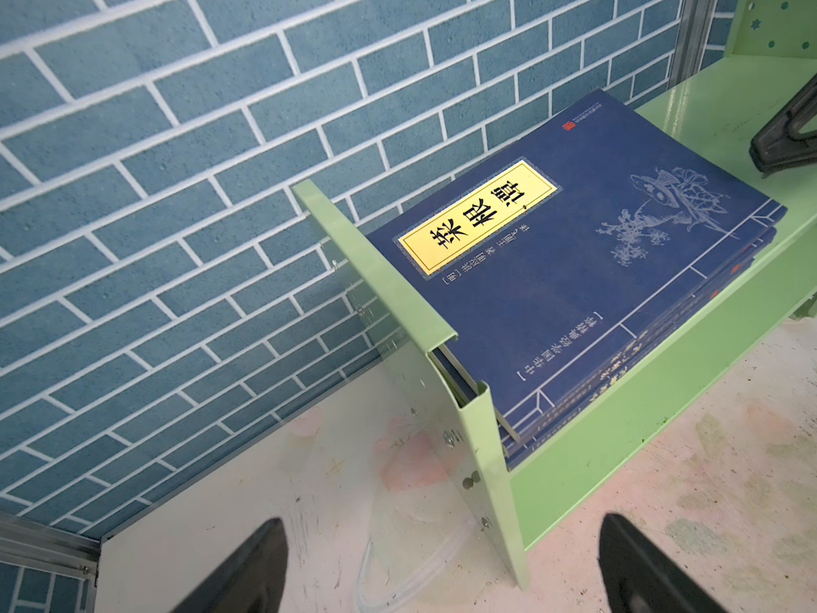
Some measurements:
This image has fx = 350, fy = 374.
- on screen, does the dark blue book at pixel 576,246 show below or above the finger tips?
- The dark blue book at pixel 576,246 appears above the finger tips in the shot.
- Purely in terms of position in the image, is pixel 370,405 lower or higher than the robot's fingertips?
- In the image, pixel 370,405 appears higher than the robot's fingertips.
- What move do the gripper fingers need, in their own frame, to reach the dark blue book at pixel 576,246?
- Go 7.4 centimetres to the right, 3.8 centimetres up and 12.2 centimetres forward.
